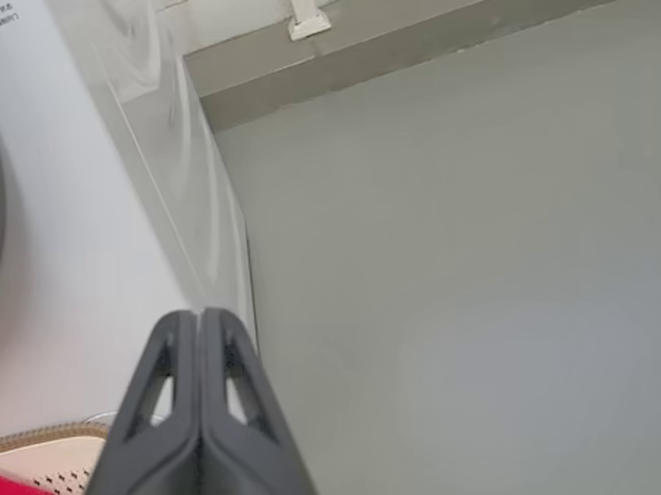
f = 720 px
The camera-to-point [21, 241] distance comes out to 0.46 m.
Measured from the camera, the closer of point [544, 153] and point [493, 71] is point [544, 153].
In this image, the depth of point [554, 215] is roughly 0.82 m.
